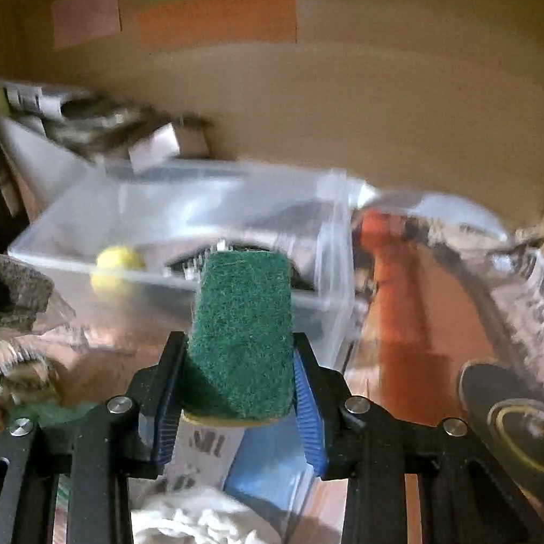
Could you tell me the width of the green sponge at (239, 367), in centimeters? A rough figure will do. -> The green sponge at (239, 367) is roughly 3 cm across.
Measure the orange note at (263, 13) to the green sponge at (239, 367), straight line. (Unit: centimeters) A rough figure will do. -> Straight-line distance, the orange note at (263, 13) to the green sponge at (239, 367): 36 cm.
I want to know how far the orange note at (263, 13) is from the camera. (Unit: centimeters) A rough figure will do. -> The camera sees the orange note at (263, 13) at a depth of 29 cm.
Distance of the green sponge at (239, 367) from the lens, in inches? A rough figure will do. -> The distance between the lens and the green sponge at (239, 367) is 4 in.
